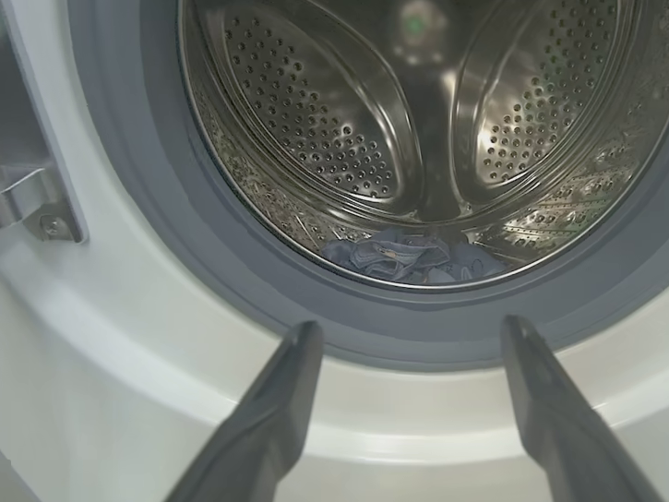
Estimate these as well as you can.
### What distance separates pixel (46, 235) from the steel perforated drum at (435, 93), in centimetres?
42.3

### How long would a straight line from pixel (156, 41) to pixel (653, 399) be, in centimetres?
36.2

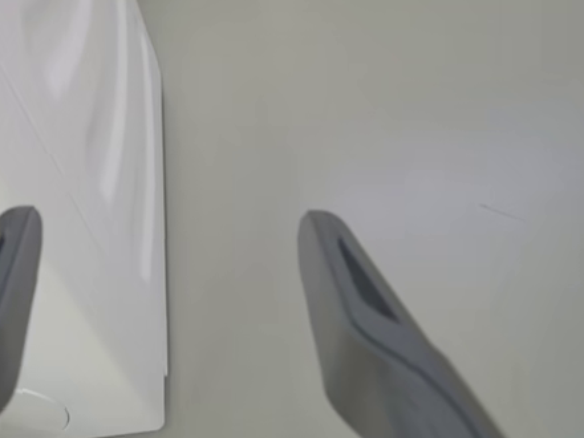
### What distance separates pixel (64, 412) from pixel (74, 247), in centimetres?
15.1

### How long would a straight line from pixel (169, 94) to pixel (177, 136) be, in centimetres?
5.4

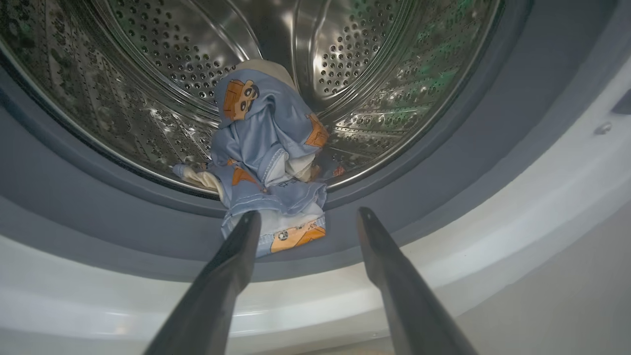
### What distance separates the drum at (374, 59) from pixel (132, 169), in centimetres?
42.3

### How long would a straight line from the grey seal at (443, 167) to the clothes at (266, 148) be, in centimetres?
15.2

